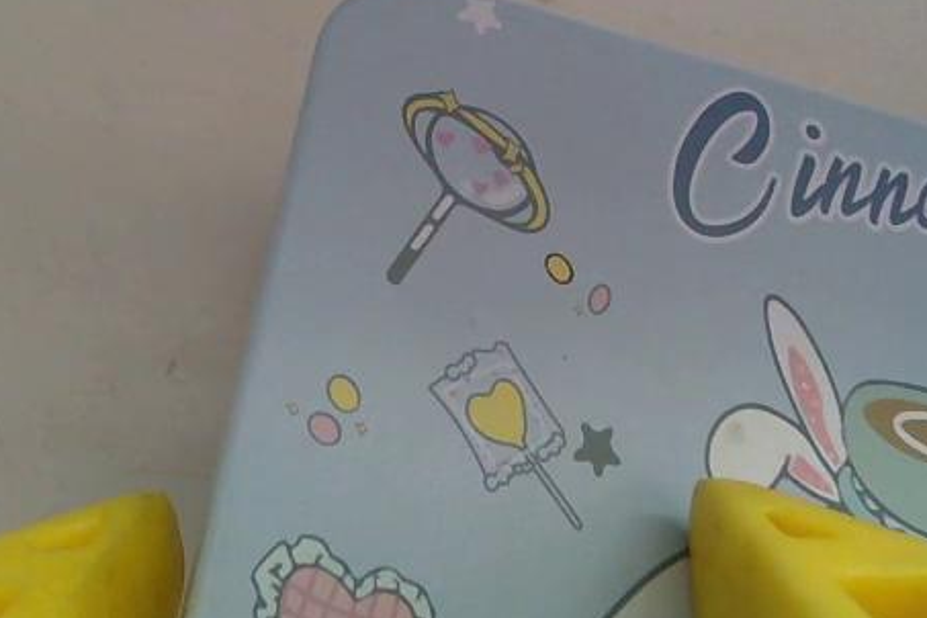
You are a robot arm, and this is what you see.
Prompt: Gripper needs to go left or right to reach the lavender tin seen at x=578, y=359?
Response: Right

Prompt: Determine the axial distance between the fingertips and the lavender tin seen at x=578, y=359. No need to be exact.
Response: 1 cm

